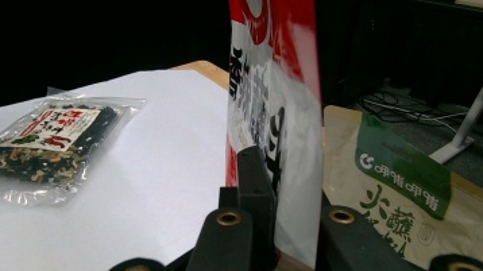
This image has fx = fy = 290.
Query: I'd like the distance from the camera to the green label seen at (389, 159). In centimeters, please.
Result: 20.1
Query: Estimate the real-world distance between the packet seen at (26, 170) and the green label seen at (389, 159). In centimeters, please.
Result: 42.9
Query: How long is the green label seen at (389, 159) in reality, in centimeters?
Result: 7.0
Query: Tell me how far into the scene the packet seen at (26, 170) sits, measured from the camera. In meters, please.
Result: 0.386
